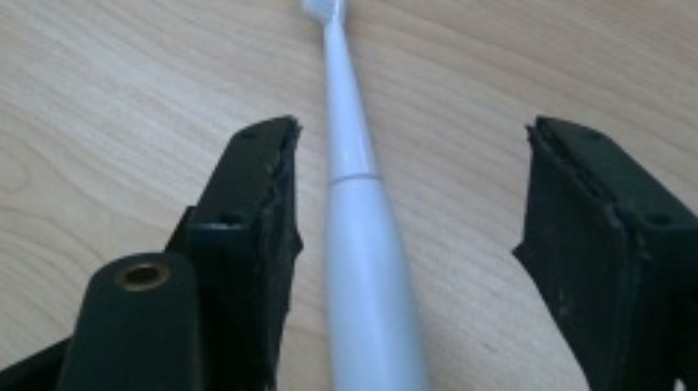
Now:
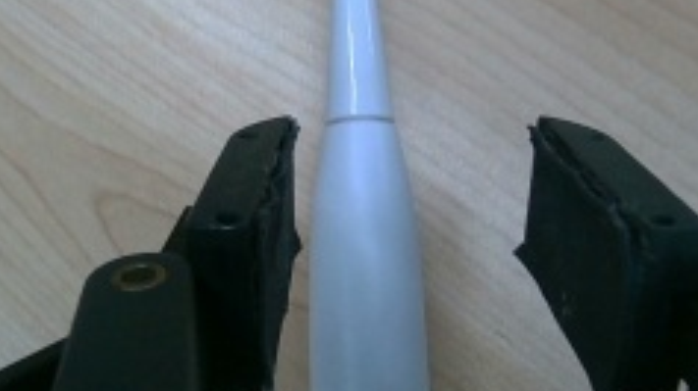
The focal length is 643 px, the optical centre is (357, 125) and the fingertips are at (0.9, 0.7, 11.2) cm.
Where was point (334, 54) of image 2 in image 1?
[330, 135]
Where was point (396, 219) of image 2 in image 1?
[388, 249]
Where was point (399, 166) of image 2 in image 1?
[388, 211]
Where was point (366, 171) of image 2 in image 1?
[362, 217]
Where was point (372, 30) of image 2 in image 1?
[358, 114]
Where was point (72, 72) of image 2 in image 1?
[132, 173]
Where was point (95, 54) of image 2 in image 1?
[149, 158]
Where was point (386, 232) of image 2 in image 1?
[379, 256]
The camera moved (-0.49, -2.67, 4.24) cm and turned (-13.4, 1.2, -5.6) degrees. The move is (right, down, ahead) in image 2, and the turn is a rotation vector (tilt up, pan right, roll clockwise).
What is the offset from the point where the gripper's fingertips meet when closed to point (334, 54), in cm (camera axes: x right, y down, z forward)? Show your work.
Same point in image 1: (330, 135)
Lens distortion: small
Without the rotation = (330, 135) rotated by (13.4, -1.2, 5.6) degrees = (322, -21)
Shift in y = -21 - 54 = -75 px
Pixels from centre = -21 - 125 = -146 px
Depth = (focal length × move down - pixels from centre × move ahead) / shift = (643 × (-2.67) - (-146) × 4.24) / (-75) = (-1716.81 - (-619.04)) / (-75) = -1097.77 / (-75) = 14.6 cm
Right of the camera = (x - centre x) × depth / focal length = (334 - 357) × 14.6 / 643 = -0.5 cm
Down from the camera = (y - centre y) × depth / focal length = (54 - 125) × 14.6 / 643 = -1.6 cm
From the fingertips = (right, down, depth) - fingertips = (-0.5, -1.6, 14.6) - (0.9, 0.7, 11.2) = (-1.4, -2.3, 3.4) cm
Between the fingers? no
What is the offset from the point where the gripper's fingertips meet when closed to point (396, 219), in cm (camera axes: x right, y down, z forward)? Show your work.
Same point in image 1: (388, 249)
Lens distortion: small
Without the rotation = (388, 249) rotated by (13.4, -1.2, 5.6) degrees = (369, 99)
Shift in y = 99 - 219 = -120 px
Pixels from centre = 99 - 125 = -26 px
Depth = (focal length × move down - pixels from centre × move ahead) / shift = (643 × (-2.67) - (-26) × 4.24) / (-120) = (-1716.81 - (-110.24)) / (-120) = -1606.57 / (-120) = 13.4 cm
Right of the camera = (x - centre x) × depth / focal length = (396 - 357) × 13.4 / 643 = 0.8 cm
Down from the camera = (y - centre y) × depth / focal length = (219 - 125) × 13.4 / 643 = 2.0 cm
From the fingertips = (right, down, depth) - fingertips = (0.8, 2.0, 13.4) - (0.9, 0.7, 11.2) = (-0.1, 1.3, 2.2) cm
Between the fingers? no
